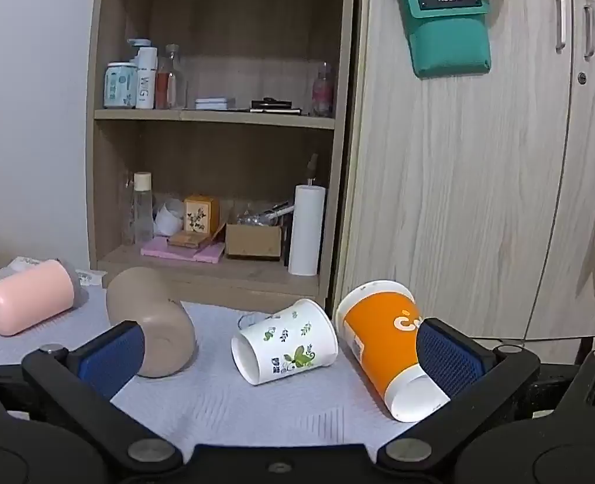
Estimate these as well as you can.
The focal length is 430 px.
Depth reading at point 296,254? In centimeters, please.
87.3 centimeters.
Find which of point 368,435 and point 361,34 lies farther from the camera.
Point 361,34.
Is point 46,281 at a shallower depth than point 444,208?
Yes.
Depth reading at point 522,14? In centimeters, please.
59.6 centimeters.
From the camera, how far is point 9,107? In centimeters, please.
107.1 centimeters.
